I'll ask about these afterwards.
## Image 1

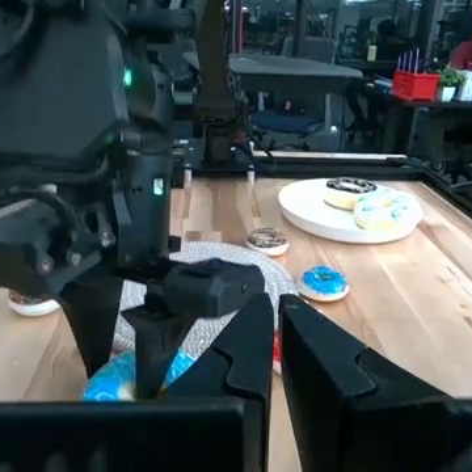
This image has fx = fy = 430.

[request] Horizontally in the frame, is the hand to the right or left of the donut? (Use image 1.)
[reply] Left.
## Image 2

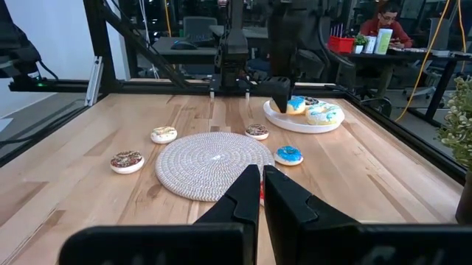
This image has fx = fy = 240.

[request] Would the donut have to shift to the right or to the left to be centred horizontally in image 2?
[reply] Right.
